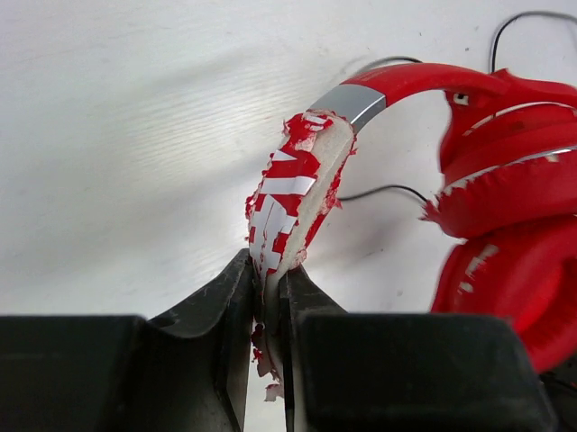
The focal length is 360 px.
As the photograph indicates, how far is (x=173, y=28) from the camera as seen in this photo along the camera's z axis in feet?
0.831

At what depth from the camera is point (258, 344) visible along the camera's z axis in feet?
0.404

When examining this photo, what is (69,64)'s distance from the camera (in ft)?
0.782

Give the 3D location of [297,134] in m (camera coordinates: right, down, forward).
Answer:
(0.005, -0.028, 0.117)

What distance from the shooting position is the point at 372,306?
12.97 inches

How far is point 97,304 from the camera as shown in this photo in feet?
0.861

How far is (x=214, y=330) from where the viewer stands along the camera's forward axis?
0.220 feet

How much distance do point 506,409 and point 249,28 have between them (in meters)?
0.292

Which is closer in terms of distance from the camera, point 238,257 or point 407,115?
point 238,257

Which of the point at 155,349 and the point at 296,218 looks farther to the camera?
the point at 296,218

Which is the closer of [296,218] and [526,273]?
[296,218]

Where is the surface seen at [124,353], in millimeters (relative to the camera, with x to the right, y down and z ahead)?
(-16, 14, 36)

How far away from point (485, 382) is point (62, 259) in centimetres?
28.3

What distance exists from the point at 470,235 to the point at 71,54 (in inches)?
10.69

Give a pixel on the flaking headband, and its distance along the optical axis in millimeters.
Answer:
[290,202], 110 millimeters

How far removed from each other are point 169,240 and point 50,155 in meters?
0.100

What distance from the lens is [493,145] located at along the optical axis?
0.501 feet

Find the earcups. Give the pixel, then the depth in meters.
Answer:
[509, 207], 0.150 meters

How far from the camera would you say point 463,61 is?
0.324 meters
